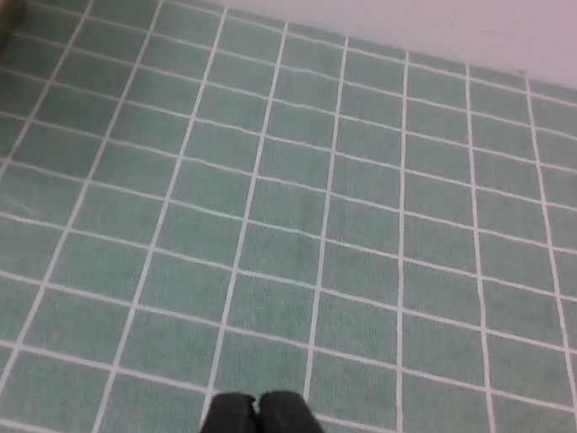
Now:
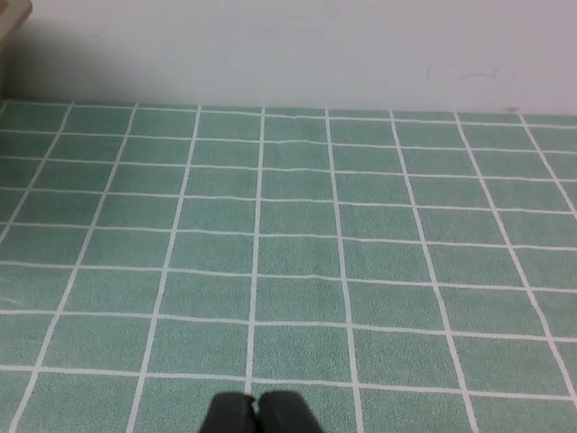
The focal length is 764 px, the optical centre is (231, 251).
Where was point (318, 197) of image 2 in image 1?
[318, 143]
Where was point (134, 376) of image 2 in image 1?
[127, 306]
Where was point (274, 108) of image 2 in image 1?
[297, 25]
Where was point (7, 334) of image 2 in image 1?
[20, 243]
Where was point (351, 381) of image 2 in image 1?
[308, 343]
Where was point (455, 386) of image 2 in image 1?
[393, 362]
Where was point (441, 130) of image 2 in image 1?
[449, 84]
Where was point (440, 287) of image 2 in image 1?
[404, 261]
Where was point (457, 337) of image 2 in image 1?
[406, 315]
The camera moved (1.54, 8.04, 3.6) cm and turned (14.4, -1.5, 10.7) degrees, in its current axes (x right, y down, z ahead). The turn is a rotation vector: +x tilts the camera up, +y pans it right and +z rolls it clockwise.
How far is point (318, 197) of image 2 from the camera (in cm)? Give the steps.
In image 1: (318, 143)
Lens distortion: small
Without the rotation = (318, 143) rotated by (-14.4, 1.5, -10.7) degrees = (334, 319)
Parallax in y = 319 - 197 = 122 px
Pixels from centre = 319 - 251 = 68 px
Depth = (focal length * move down - pixels from centre * move ahead) / parallax = (764 * 8.04 - 68 * 3.6) / 122 = (6142.56 - 244.8) / 122 = 5897.76 / 122 = 48.3 cm
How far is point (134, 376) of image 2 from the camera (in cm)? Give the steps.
In image 1: (127, 306)
Lens distortion: small
Without the rotation = (127, 306) rotated by (-14.4, 1.5, -10.7) degrees = (173, 523)
Parallax in y = 523 - 376 = 147 px
Pixels from centre = 523 - 251 = 272 px
Depth = (focal length * move down - pixels from centre * move ahead) / parallax = (764 * 8.04 - 272 * 3.6) / 147 = (6142.56 - 979.2) / 147 = 5163.36 / 147 = 35.1 cm
